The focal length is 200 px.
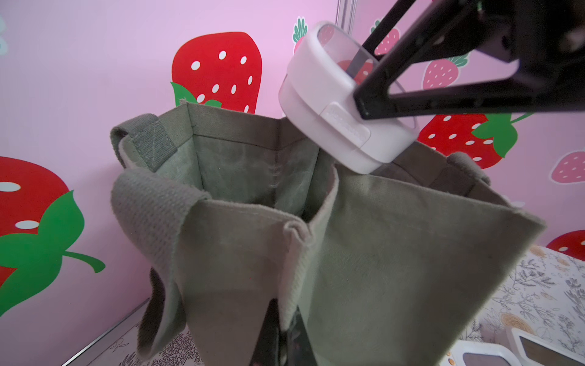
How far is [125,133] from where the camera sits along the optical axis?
13.0cm

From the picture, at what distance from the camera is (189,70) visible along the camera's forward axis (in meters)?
0.29

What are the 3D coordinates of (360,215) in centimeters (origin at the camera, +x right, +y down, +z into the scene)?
(4.5, 1.5, 12.3)

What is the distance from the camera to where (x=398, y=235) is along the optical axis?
118mm

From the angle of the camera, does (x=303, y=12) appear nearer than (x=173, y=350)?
No

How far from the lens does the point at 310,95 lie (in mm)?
110

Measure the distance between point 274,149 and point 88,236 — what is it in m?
0.25

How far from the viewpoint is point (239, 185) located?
0.23 meters

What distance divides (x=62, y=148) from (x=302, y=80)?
0.26 m

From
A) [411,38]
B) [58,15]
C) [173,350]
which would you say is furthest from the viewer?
[173,350]

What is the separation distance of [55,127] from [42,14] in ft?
0.29

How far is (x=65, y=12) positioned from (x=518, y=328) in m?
0.65

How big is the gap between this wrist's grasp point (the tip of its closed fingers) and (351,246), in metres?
0.06

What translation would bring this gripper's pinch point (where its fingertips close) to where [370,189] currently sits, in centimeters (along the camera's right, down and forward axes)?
(4.7, -5.0, 2.0)

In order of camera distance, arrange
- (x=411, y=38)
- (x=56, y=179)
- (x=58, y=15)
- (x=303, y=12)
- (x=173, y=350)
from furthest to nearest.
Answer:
(x=303, y=12)
(x=173, y=350)
(x=56, y=179)
(x=58, y=15)
(x=411, y=38)

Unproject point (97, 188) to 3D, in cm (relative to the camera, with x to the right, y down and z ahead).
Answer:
(-22.4, 0.0, 24.4)

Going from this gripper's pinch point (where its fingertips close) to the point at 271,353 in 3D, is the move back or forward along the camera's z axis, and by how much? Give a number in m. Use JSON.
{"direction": "back", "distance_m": 0.032}

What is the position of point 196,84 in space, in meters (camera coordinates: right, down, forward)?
(-0.131, -0.142, 0.298)

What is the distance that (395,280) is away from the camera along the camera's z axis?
0.13m

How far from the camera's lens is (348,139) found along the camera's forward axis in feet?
0.38

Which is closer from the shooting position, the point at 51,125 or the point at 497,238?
the point at 497,238

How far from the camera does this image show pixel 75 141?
0.21 meters

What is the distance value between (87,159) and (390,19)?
1.025 ft

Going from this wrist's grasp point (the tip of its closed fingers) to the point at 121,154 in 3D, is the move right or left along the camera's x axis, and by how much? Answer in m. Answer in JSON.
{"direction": "left", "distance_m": 0.094}

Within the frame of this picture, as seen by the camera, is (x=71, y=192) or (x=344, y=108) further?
(x=71, y=192)

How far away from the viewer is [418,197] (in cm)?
10.9

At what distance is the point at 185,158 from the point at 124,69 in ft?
0.48
